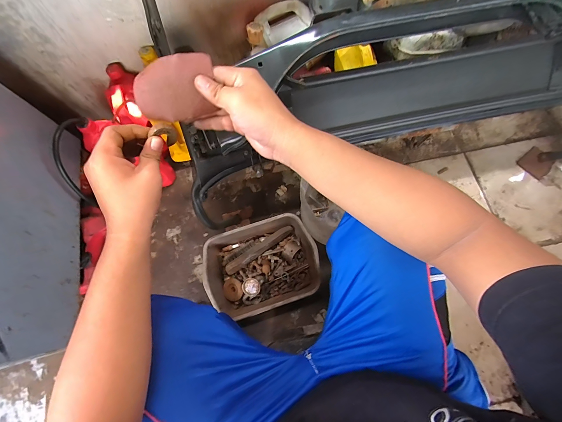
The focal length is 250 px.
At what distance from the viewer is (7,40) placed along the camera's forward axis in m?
0.651

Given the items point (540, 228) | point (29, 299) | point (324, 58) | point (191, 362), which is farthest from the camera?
point (540, 228)

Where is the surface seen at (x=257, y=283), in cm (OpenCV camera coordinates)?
(-7.3, 22.6, 78.2)

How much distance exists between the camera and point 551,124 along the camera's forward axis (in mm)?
969

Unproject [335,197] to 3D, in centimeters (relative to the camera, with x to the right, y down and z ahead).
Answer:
(7.1, -1.8, 33.1)

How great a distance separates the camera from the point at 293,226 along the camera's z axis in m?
0.847

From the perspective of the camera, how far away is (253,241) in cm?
83.9

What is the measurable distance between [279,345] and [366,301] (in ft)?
0.984

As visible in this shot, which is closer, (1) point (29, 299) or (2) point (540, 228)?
(1) point (29, 299)

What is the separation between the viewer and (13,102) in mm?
631

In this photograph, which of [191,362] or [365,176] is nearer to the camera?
[365,176]

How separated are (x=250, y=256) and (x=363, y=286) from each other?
1.516 ft

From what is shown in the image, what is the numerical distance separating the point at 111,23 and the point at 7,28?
235 millimetres

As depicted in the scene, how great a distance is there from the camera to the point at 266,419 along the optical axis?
14.89 inches

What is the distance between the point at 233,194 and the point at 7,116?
60.9 cm

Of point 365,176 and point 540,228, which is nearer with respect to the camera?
point 365,176

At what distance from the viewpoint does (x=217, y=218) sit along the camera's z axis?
927 mm

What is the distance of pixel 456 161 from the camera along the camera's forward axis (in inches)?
37.69

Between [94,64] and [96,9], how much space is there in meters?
0.169

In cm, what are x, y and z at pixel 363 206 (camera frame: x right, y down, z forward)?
(10.3, -0.6, 31.4)

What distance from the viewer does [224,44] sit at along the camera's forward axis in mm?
800

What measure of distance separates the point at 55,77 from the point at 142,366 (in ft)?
3.031

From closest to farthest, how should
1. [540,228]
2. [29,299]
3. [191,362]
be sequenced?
1. [191,362]
2. [29,299]
3. [540,228]
